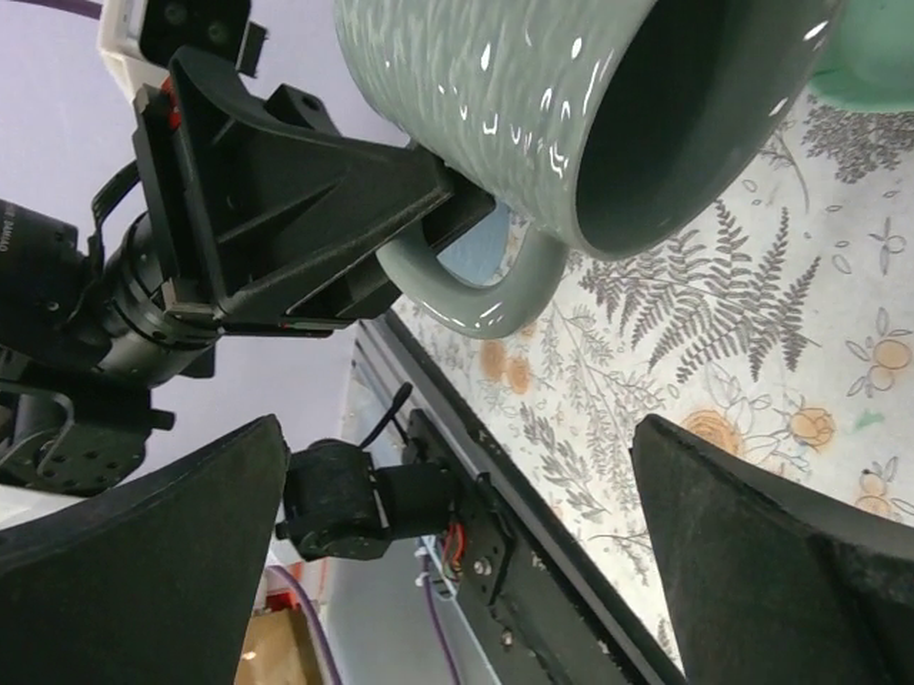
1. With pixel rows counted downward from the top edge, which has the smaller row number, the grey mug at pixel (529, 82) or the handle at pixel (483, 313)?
the grey mug
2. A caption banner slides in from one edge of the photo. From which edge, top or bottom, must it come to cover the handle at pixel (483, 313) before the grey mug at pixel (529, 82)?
bottom
